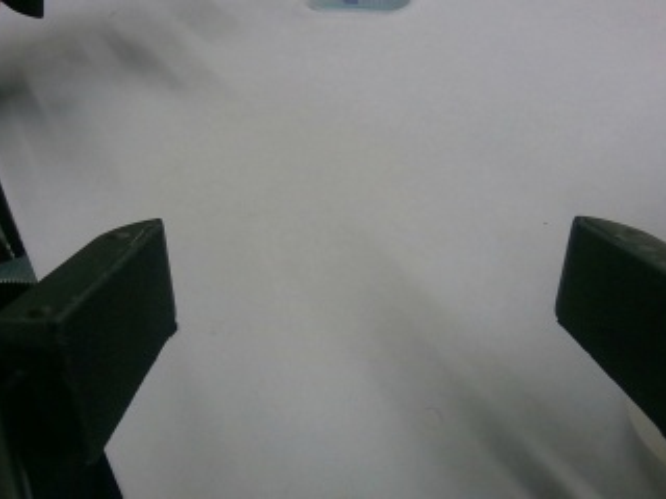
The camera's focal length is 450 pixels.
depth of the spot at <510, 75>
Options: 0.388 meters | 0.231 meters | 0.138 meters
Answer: 0.231 meters
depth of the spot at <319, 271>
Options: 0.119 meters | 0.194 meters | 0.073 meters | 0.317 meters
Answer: 0.194 meters
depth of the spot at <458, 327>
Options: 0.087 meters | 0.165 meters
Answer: 0.165 meters
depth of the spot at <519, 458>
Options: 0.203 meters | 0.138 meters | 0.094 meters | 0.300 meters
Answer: 0.138 meters
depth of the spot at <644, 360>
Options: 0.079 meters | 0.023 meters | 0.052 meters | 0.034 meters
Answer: 0.079 meters
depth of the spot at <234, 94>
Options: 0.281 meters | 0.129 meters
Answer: 0.281 meters
